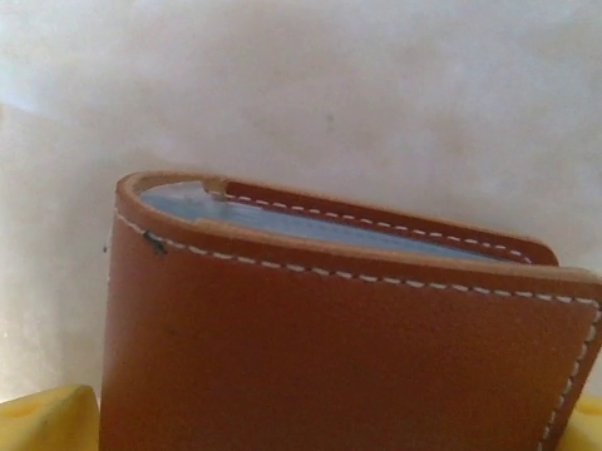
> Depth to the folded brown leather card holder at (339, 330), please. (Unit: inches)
2.5in
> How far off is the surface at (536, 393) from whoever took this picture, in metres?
0.068m
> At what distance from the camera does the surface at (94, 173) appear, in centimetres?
8.8cm
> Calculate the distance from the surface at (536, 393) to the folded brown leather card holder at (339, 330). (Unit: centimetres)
3.0cm
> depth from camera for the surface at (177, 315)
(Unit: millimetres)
63mm
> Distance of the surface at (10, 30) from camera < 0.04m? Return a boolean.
false
